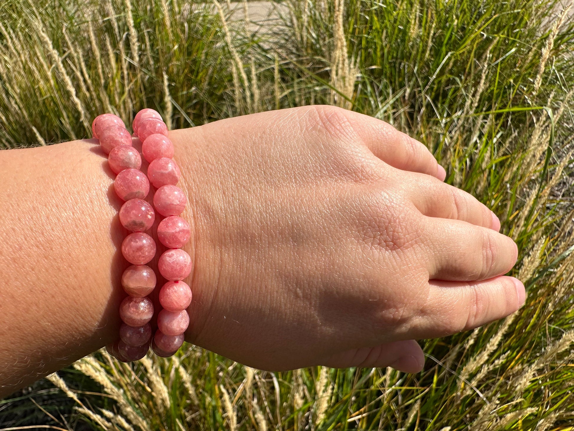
What is the length of the rhodochrosite bracelet at x=142, y=240 at its widest or tallest, whichever is longer, in millimetres? 62 mm.
